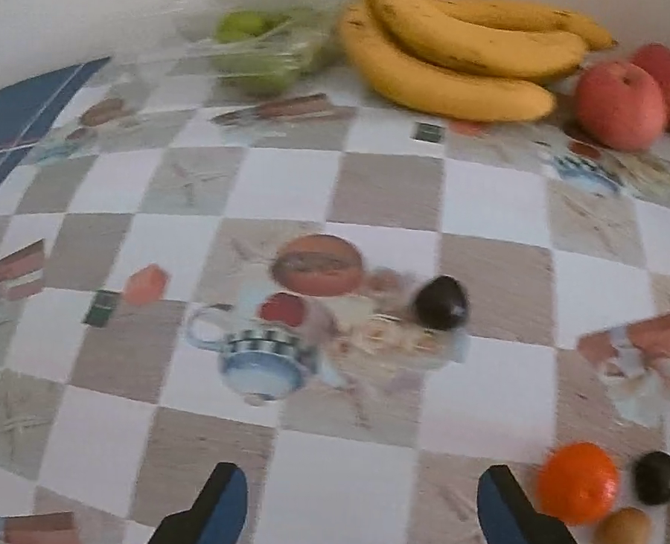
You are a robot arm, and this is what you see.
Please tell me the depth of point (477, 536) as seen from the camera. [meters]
0.169
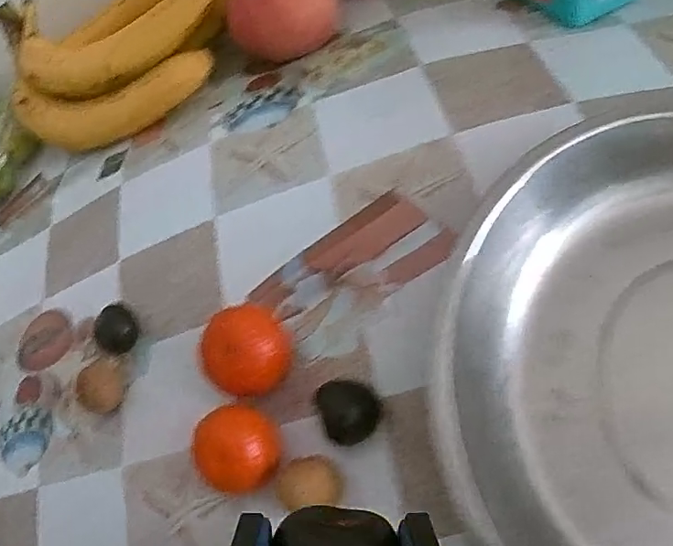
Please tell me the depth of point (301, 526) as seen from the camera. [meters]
0.107
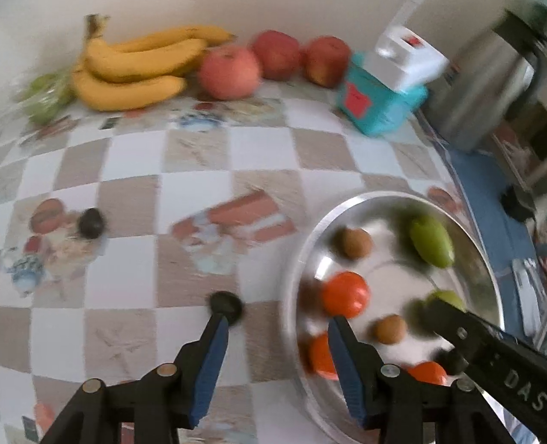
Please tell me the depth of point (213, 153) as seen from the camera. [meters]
0.252
